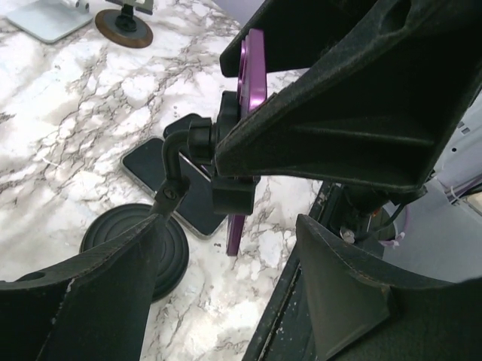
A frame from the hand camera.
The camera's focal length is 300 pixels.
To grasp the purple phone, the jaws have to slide right.
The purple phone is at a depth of 12.2 centimetres.
